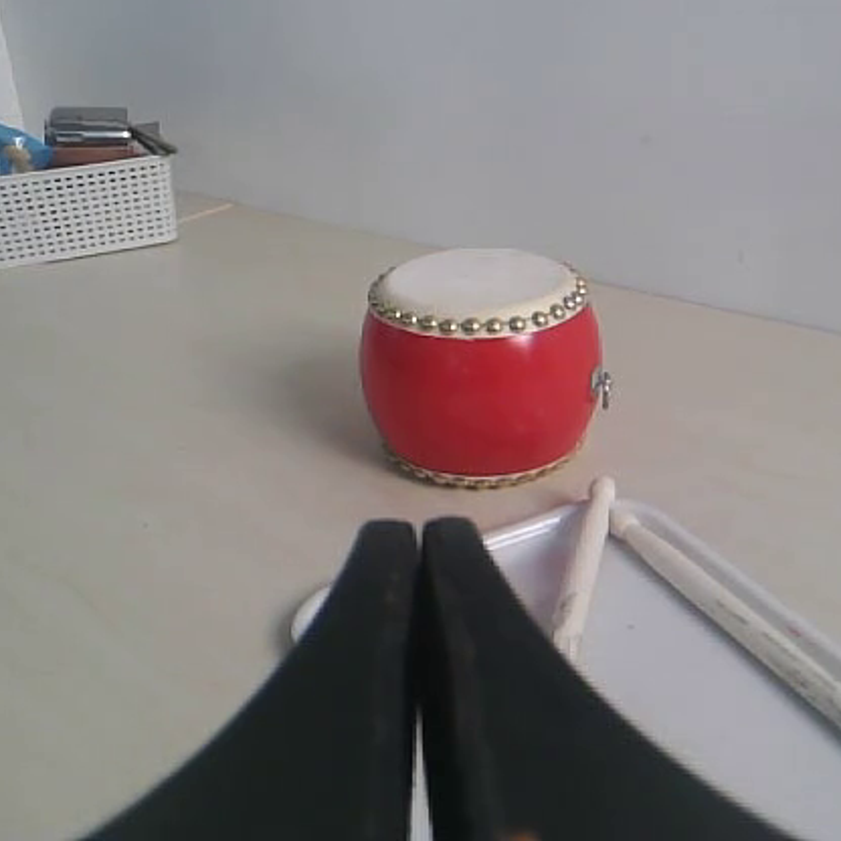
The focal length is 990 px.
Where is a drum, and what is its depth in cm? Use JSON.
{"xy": [486, 381], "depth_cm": 51.7}
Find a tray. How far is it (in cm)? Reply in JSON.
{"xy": [688, 688], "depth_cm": 40.2}
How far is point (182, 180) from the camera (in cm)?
123.1
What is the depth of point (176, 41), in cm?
113.4
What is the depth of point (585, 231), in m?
0.83
